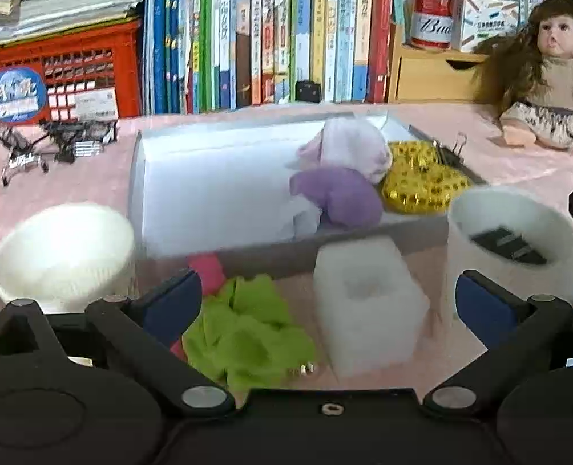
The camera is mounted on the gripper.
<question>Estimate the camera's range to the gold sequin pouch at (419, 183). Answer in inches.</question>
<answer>13.5 inches</answer>
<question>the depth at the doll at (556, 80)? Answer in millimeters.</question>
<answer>484 millimeters</answer>
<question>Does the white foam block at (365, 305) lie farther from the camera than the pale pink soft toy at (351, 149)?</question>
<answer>No</answer>
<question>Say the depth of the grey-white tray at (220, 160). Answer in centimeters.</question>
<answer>44.3 centimeters</answer>
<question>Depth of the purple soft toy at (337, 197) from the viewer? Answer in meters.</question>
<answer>0.327 meters</answer>
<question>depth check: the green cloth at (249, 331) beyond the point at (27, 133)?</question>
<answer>No</answer>
